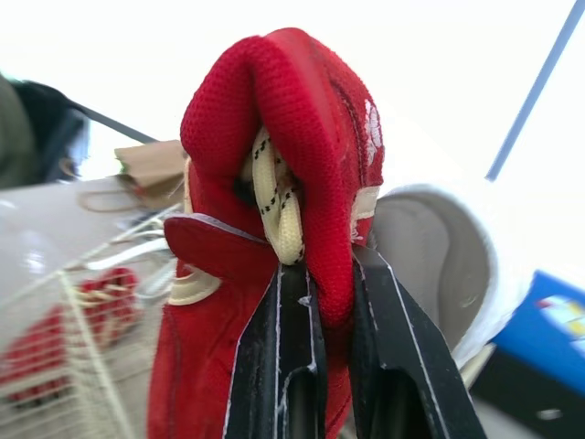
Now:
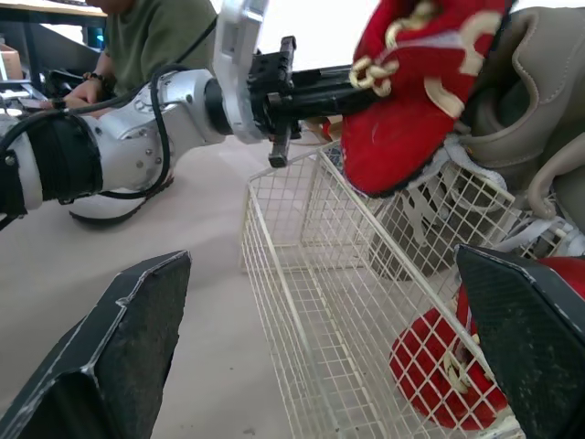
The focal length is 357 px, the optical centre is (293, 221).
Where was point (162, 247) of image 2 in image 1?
out of view
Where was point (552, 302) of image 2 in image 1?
on the gripper
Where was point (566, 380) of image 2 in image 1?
on the gripper
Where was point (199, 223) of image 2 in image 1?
out of view
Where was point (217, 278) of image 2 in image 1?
out of view
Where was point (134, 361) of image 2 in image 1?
on the gripper
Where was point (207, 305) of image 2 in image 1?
out of view
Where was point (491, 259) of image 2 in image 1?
on the gripper
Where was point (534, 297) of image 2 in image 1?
on the gripper
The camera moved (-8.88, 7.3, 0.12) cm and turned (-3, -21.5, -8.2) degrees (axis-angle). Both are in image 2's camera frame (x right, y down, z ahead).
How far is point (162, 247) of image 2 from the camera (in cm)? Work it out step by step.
Same point in image 1: out of view, so can't triangulate
Depth by eye ≈ 39.5 cm
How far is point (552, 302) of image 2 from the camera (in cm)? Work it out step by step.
Same point in image 1: it moves with the camera, so can't triangulate
Depth by eye ≈ 6.5 cm
